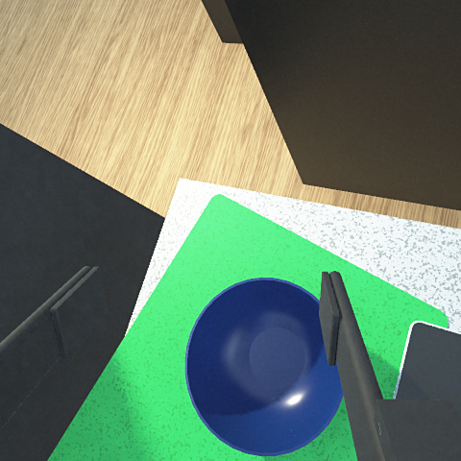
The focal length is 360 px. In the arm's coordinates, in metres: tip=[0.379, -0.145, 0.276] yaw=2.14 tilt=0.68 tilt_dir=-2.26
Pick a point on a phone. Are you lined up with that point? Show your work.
Phone: at (440, 367)
Spot straight below the gripper: (313, 318)
Offset right in the picture ≈ 0.135 m
Offset up in the picture ≈ -0.050 m
Picture right, in the arm's axes = (cos(yaw), sin(yaw)) = (cos(2.14), sin(2.14)) = (-0.539, 0.842)
Picture up, in the arm's axes = (-sin(yaw), cos(yaw)) = (-0.842, -0.539)
Move = offset right · picture right + offset up · picture up = 0.135 · (-0.539, 0.842) + (-0.050) · (-0.842, -0.539) = (-0.031, 0.141) m
Target = tip + move = (0.379, -0.145) + (-0.031, 0.141) = (0.348, -0.004) m
Distance to move = √((-0.031)² + 0.141²) = 0.144 m
Lined up (within 0.02 m)? 0.144 ≥ 0.02, so no
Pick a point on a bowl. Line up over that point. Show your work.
Bowl: at (261, 368)
Spot straight below the gripper: (313, 318)
Offset right in the picture ≈ -0.068 m
Offset up in the picture ≈ -0.060 m
Picture right, in the arm's axes = (cos(yaw), sin(yaw)) = (cos(2.14), sin(2.14)) = (-0.539, 0.842)
Picture up, in the arm's axes = (-sin(yaw), cos(yaw)) = (-0.842, -0.539)
Move = offset right · picture right + offset up · picture up = -0.068 · (-0.539, 0.842) + (-0.060) · (-0.842, -0.539) = (0.087, -0.025) m
Target = tip + move = (0.379, -0.145) + (0.087, -0.025) = (0.466, -0.170) m
Distance to move = √(0.087² + (-0.025)²) = 0.091 m
Lined up to begin with (within 0.02 m)? 0.091 ≥ 0.02, so no
